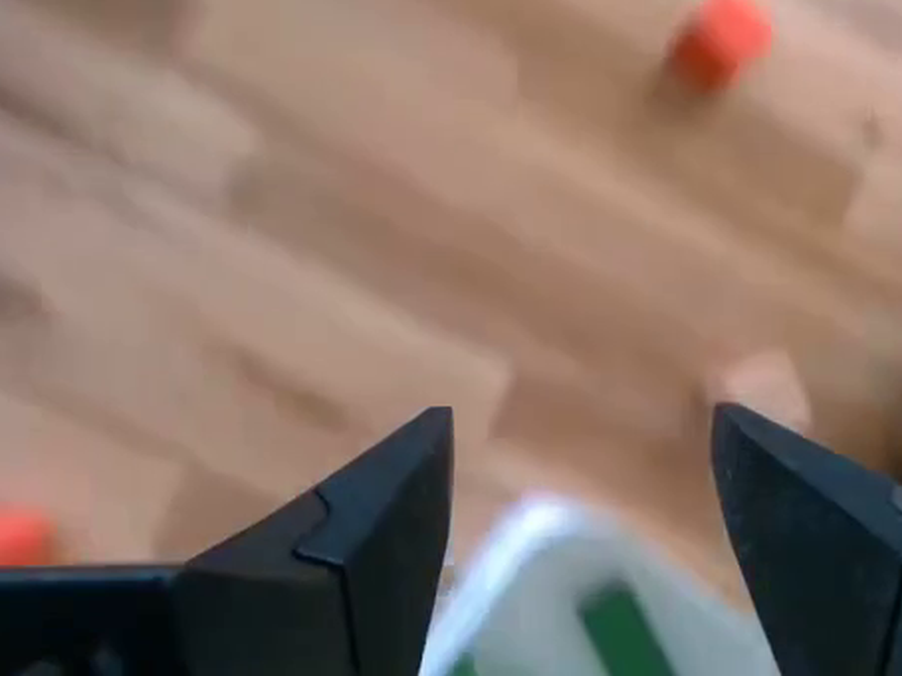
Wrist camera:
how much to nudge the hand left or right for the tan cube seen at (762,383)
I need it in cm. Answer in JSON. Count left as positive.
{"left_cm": -8.8}
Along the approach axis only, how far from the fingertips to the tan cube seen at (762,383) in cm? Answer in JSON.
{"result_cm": 15.0}
